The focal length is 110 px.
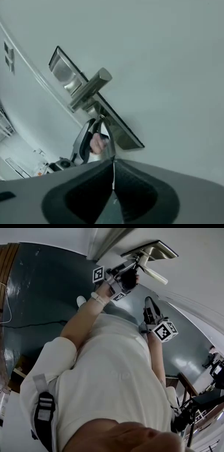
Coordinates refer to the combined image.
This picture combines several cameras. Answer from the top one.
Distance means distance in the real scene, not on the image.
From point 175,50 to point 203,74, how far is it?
0.056 m

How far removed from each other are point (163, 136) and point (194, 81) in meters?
0.145

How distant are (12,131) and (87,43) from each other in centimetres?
431.3

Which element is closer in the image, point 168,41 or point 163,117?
point 168,41

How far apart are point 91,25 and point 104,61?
7.0cm

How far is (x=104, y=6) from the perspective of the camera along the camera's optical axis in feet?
0.436

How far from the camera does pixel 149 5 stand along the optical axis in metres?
0.110

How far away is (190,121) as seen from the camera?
18.9cm

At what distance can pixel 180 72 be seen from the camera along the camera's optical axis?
0.150 meters

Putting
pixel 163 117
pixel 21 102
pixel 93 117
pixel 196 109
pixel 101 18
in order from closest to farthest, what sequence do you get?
1. pixel 101 18
2. pixel 196 109
3. pixel 163 117
4. pixel 93 117
5. pixel 21 102

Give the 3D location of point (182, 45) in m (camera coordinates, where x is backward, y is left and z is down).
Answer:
(-0.126, -0.100, -0.093)

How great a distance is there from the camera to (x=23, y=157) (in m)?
3.020

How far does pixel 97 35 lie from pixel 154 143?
27.3 centimetres

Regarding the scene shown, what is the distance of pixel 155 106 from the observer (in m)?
0.208

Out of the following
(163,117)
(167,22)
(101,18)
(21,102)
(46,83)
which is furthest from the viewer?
(21,102)

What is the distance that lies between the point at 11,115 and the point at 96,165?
2.430 metres

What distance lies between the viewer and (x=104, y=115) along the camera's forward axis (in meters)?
0.272

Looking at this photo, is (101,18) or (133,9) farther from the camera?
(101,18)

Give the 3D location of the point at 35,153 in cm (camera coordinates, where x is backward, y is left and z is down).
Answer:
(-316.0, 252.5, 139.1)

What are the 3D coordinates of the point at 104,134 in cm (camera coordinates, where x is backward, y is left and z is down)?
(-23.6, 1.6, 4.7)

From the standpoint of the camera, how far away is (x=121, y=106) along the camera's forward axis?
0.817 ft

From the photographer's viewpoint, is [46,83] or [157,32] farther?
[46,83]

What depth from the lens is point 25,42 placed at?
10.68 inches
